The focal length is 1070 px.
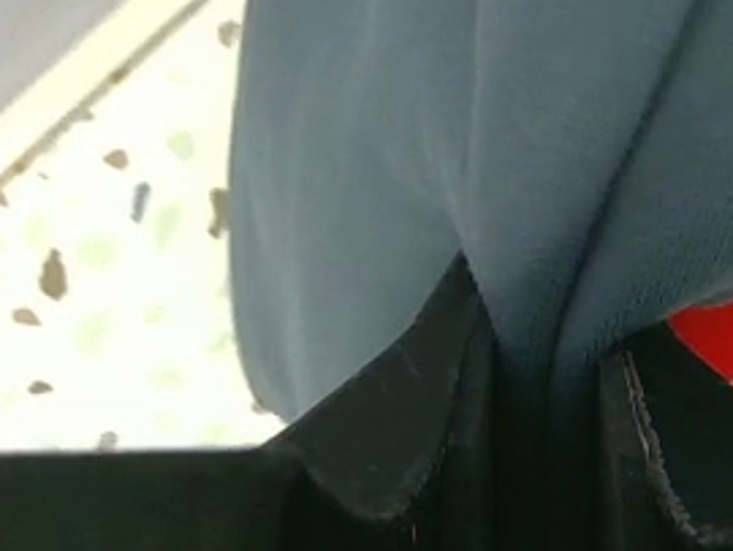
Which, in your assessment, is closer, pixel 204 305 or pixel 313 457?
pixel 313 457

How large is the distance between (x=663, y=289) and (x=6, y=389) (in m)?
0.391

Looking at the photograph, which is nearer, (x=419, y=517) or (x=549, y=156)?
(x=419, y=517)

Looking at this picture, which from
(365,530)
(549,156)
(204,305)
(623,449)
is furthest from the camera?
(204,305)

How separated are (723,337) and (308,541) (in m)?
0.311

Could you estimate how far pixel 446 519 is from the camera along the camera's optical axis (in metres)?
0.071

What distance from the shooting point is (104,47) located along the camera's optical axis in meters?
0.453

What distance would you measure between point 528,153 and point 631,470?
44mm

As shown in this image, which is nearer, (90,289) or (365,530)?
(365,530)

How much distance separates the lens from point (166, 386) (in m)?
0.440

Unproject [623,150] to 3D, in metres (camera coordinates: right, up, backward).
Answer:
(0.027, 0.013, -0.109)

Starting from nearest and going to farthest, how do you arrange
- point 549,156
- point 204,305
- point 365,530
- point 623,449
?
point 365,530, point 623,449, point 549,156, point 204,305

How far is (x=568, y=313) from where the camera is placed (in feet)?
0.359

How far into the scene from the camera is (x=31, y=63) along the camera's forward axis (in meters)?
0.456

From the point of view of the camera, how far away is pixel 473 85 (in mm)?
122

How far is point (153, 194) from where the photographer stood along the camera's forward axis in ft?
1.453

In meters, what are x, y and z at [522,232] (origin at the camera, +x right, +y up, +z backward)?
(0.016, 0.004, -0.110)

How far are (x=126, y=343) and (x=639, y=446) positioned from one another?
0.383m

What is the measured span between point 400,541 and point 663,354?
0.054 meters

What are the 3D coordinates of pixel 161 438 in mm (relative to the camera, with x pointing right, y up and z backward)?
(-76, -61, -440)

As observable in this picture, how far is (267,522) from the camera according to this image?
0.039 metres

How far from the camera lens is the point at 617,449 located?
81 millimetres
